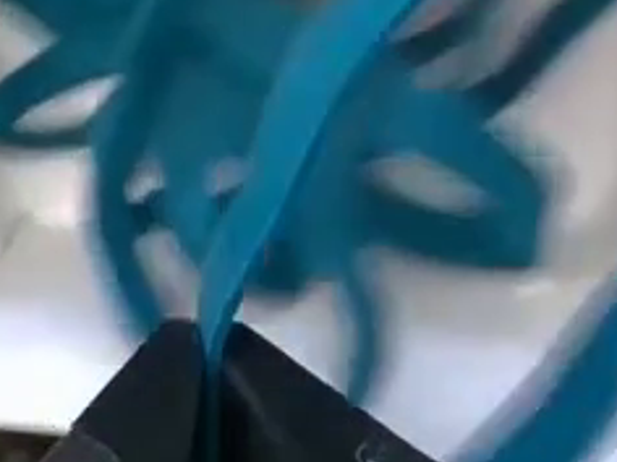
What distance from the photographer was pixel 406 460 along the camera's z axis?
0.07m

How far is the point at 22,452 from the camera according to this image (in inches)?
11.24

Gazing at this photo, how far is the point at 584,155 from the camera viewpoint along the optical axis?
0.766ft

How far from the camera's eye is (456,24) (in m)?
0.21

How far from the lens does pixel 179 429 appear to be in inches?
2.93

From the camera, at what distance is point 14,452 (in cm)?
28.6

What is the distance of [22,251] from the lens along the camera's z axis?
24.3 cm

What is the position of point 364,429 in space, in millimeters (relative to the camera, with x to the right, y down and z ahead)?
(5, 17, 77)

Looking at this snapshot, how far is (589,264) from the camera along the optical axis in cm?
24.5

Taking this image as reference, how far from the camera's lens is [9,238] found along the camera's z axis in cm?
24.6
